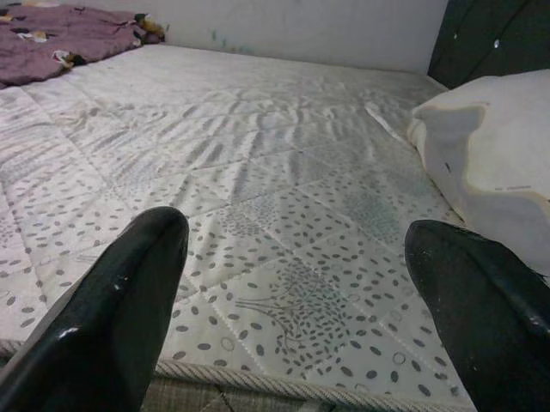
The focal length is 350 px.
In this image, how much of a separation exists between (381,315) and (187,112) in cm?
55.9

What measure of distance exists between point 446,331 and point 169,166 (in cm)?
45.3

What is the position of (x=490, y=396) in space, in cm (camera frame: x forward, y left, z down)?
(6.8, -4.2, 3.7)

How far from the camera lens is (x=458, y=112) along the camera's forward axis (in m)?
0.52

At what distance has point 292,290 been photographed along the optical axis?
30.6cm

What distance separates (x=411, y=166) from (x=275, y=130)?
25.6 centimetres

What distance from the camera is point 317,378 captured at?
9.44 inches

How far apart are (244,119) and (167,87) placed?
0.886 ft

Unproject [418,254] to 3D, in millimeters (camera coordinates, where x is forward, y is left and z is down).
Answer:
(96, -39, 13)

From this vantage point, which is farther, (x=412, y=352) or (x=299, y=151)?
(x=299, y=151)

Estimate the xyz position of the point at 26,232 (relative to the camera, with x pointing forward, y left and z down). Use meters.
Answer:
(0.337, 0.243, 0.025)

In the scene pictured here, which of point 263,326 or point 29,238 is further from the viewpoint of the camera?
point 29,238

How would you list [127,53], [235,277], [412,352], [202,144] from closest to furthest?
[412,352] < [235,277] < [202,144] < [127,53]

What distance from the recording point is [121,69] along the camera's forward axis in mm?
966

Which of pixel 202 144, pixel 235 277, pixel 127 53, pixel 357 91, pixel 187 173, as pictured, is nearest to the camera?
pixel 235 277

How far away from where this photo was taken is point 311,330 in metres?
0.27

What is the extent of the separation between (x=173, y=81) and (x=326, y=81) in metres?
0.49

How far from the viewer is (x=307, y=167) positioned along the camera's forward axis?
0.54 meters

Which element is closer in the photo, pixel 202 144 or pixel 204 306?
pixel 204 306

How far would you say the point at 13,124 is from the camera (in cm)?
57.1

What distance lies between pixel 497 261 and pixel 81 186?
1.465 feet

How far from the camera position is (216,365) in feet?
0.79

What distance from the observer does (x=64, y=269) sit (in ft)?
0.98
